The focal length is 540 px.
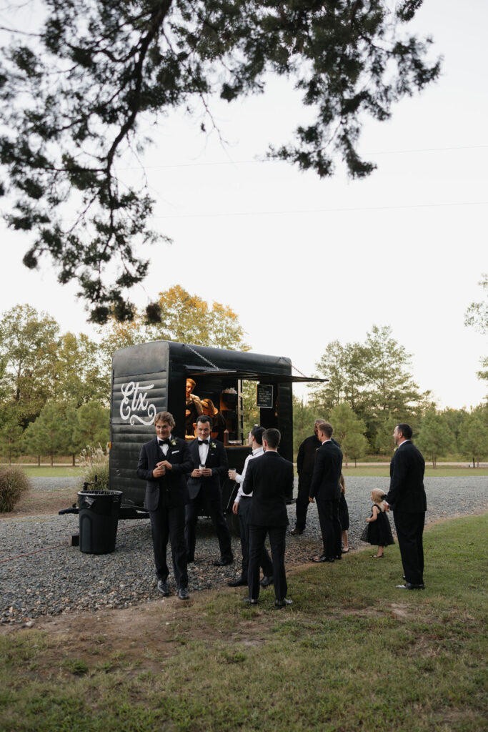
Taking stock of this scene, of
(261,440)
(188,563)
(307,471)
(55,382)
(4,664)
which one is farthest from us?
(55,382)

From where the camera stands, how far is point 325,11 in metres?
5.61

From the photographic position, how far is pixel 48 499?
1458 cm

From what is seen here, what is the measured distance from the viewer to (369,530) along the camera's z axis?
744cm

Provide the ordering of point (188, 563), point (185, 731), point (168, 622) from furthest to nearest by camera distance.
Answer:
point (188, 563)
point (168, 622)
point (185, 731)

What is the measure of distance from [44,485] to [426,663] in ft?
55.6

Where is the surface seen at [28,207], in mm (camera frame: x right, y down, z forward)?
(-2033, -1491, 5086)

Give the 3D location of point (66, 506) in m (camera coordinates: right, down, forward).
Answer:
(-4.30, 3.41, 13.11)

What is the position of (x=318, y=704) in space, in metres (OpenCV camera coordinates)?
(0.45, 2.06, 3.28)

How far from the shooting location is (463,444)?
100 feet

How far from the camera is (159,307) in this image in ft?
18.2

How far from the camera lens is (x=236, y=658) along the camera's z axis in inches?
156

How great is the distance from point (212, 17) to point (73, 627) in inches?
241

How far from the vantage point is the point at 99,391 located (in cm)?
3641

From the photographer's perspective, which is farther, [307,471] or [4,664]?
[307,471]

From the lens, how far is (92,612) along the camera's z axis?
17.1 feet

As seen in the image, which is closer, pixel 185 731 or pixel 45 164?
pixel 185 731

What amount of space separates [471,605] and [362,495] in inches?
418

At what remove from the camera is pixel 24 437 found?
92.4 ft

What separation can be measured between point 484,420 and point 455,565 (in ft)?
89.3

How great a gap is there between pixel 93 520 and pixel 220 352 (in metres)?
3.55

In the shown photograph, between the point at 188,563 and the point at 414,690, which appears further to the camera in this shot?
the point at 188,563

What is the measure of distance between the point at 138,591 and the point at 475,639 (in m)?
3.36
